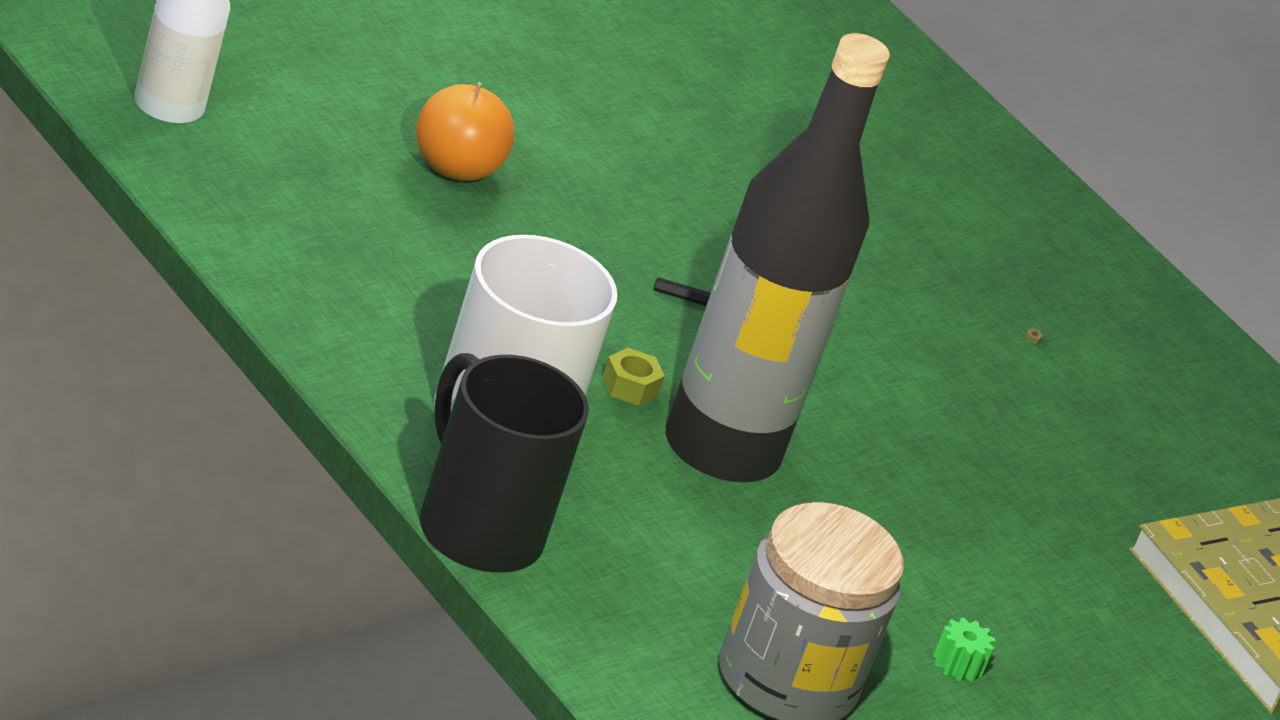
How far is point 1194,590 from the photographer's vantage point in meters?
2.636

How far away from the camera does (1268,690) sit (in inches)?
101.96

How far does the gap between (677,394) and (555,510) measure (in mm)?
168

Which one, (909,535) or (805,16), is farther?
(805,16)

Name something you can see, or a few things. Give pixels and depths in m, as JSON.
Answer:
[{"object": "mug", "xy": [500, 459], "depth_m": 2.447}, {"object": "nut", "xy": [633, 376], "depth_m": 2.657}]

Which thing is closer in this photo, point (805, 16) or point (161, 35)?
point (161, 35)

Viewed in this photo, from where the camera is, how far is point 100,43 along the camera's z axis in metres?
2.821

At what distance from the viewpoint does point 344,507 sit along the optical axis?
138.27 inches

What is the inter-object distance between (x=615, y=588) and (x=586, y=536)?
0.152ft

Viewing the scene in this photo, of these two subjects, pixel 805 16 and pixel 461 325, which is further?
pixel 805 16

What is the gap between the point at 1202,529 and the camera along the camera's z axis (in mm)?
2683

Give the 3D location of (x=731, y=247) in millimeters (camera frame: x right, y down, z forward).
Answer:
(55, -68, 2560)

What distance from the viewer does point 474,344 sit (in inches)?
100.43

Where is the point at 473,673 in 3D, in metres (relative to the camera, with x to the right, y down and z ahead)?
(-0.142, 0.266, 3.626)

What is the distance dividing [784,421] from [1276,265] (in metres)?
1.964

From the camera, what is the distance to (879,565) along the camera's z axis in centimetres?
242.3

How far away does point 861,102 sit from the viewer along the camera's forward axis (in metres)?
2.489

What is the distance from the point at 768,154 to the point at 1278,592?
0.505 m
